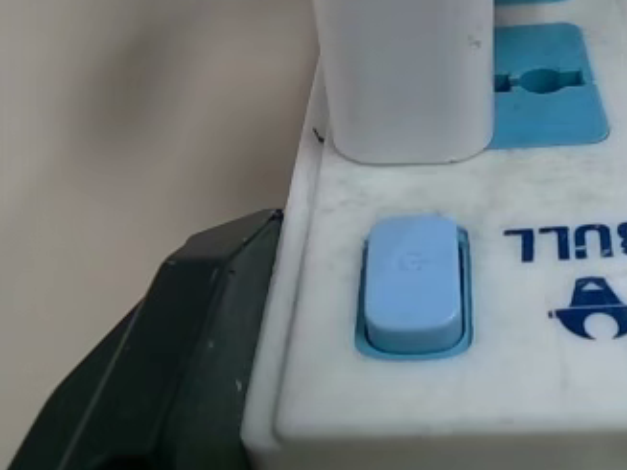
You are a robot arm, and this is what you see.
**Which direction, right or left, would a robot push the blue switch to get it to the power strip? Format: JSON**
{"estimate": "right"}

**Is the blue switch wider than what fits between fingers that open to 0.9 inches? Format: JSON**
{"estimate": false}

